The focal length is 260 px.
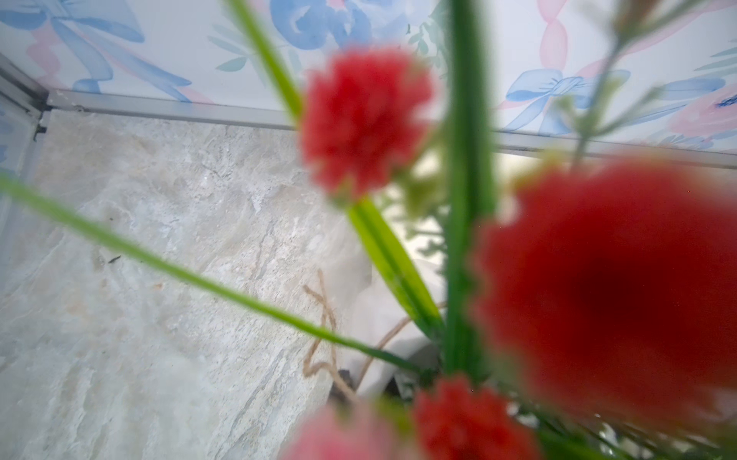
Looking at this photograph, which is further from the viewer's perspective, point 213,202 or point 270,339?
point 213,202

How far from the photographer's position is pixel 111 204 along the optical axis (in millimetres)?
300

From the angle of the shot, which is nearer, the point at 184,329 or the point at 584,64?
the point at 184,329

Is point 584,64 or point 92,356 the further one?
point 584,64

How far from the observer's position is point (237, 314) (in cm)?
29.3

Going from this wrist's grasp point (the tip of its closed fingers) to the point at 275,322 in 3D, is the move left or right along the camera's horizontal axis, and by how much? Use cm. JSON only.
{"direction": "left", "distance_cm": 10.2}

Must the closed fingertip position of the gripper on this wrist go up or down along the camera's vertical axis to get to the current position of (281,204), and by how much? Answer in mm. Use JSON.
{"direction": "up", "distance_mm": 84}

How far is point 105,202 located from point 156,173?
61mm

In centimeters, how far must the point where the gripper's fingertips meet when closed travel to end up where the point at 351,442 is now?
2.4

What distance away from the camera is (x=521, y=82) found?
0.33 meters

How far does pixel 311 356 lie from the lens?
29.1cm

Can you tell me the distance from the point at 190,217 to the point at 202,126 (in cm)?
11.5

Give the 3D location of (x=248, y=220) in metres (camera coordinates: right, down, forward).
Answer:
(-0.142, -0.014, 0.317)

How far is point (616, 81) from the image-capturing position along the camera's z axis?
0.33 metres

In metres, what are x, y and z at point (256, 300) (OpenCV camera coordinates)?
(-0.124, 0.073, 0.299)

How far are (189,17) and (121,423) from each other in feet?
1.27

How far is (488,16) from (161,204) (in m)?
0.41

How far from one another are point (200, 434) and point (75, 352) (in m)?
0.15

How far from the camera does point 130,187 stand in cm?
30.7

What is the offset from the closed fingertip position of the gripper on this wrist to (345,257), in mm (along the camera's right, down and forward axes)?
(-24, -21, 229)

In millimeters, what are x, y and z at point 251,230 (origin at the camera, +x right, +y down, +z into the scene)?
(-137, -3, 316)

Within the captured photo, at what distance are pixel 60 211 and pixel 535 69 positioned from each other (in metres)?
0.57

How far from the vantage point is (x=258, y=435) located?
0.27 metres

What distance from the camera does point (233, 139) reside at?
337 millimetres

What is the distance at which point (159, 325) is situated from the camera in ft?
0.92
